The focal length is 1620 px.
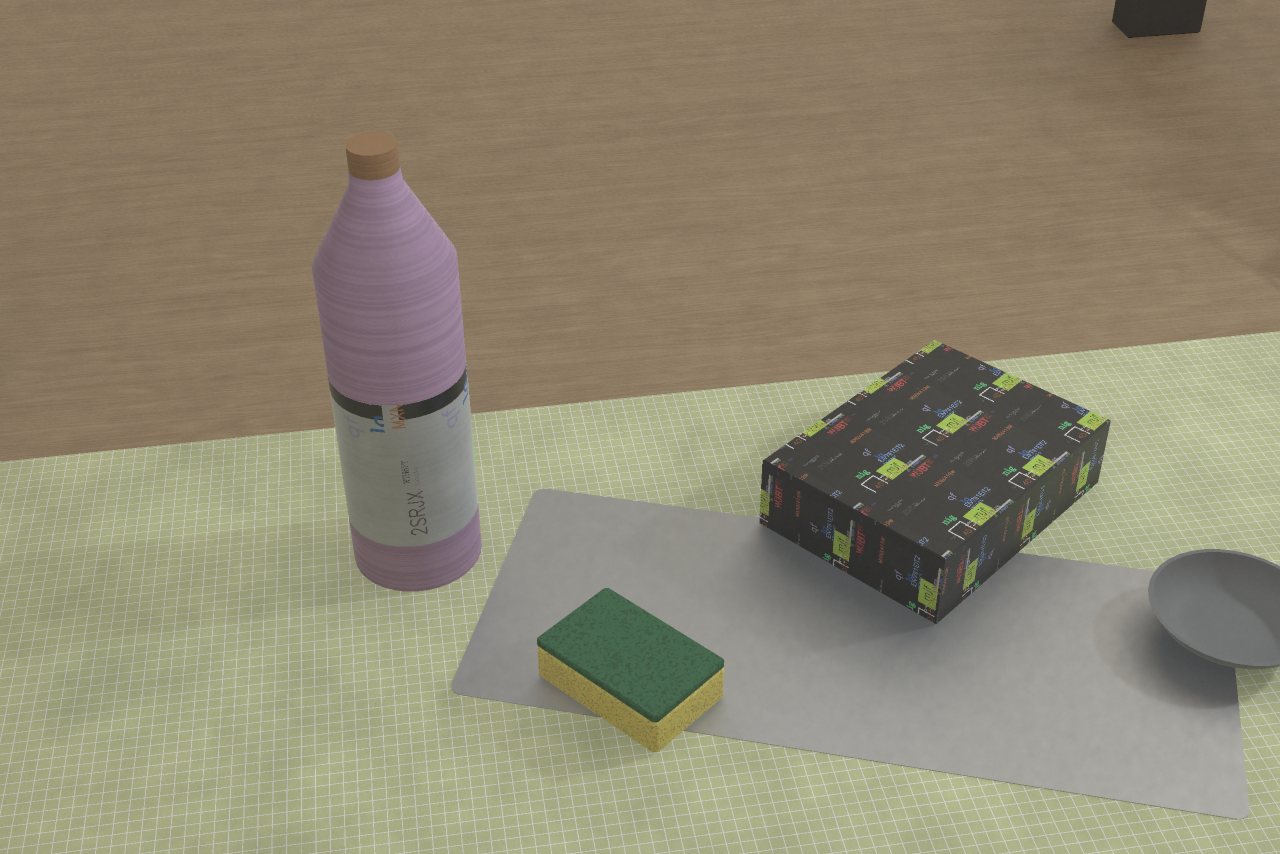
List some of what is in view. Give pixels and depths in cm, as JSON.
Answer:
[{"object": "sponge", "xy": [631, 668], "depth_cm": 98.5}, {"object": "box", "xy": [932, 477], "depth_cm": 109.3}]

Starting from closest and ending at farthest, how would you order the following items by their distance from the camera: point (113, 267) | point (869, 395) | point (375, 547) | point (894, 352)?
point (375, 547) → point (869, 395) → point (894, 352) → point (113, 267)

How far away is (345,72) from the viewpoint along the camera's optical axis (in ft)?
12.159

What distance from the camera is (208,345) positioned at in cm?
281.1

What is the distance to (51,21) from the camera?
12.965 feet

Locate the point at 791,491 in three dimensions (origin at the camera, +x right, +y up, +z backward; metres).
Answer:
(0.103, -0.044, -1.104)

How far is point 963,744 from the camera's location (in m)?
0.978

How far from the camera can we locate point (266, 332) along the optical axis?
2.843 meters

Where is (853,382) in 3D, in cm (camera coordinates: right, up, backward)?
(16.9, 3.5, -128.4)

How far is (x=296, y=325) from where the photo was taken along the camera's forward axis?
2.860m

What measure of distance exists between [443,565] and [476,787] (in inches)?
7.11

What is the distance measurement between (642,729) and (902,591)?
21.2 cm

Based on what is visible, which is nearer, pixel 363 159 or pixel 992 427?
pixel 363 159

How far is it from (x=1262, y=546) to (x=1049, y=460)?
0.537 ft

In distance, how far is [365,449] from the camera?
1024mm

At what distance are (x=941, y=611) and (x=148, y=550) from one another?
544mm

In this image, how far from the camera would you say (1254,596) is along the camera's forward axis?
1072 mm

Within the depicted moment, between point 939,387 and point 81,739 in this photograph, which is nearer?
point 81,739
